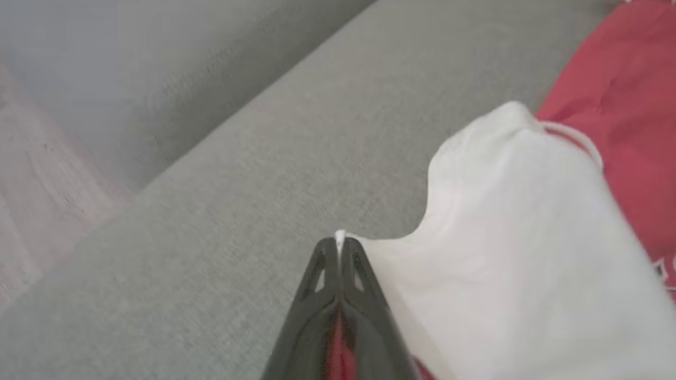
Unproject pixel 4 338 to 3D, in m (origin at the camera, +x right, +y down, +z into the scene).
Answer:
(-0.192, 0.085, 0.176)

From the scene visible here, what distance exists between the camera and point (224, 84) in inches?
14.54

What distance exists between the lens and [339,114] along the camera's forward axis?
22.8cm

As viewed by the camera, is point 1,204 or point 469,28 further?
point 1,204

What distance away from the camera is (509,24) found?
251 mm

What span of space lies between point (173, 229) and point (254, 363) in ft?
0.322

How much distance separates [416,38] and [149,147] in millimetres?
289

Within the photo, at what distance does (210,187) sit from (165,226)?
3.6 centimetres

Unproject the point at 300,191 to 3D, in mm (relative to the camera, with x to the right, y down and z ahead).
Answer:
(-22, 1, 194)

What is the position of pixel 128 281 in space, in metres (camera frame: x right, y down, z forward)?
(-0.117, 0.051, 0.181)

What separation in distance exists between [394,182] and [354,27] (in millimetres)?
174

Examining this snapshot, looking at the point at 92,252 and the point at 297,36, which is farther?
the point at 297,36

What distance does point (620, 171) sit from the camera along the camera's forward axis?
0.157m

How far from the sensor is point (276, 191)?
0.198 meters

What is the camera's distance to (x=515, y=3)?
0.873 ft

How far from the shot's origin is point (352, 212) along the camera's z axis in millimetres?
178

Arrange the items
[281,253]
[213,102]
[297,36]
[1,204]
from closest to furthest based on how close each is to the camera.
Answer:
[281,253], [213,102], [297,36], [1,204]

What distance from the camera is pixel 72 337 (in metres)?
0.166

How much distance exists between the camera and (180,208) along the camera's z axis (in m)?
0.207

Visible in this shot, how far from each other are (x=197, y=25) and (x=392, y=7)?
0.690ft

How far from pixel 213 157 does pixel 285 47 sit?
226mm

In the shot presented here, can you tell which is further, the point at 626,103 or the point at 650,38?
the point at 650,38

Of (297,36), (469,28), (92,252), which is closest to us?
(92,252)
